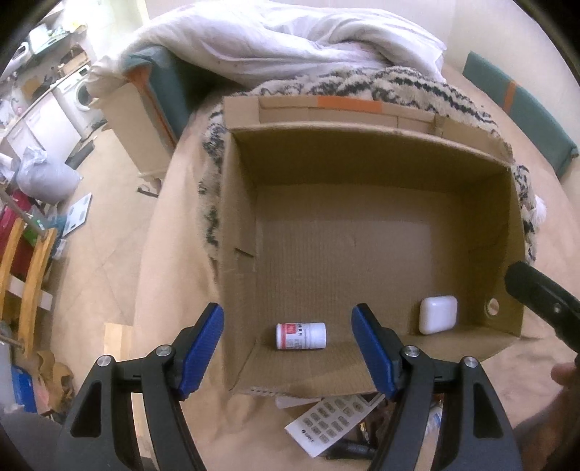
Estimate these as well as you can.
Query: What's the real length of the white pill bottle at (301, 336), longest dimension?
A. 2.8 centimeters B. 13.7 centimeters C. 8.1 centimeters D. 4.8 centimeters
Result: D
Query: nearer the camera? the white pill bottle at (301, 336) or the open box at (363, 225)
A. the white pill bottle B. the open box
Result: A
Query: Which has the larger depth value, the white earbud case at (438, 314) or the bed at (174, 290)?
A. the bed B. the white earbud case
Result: A
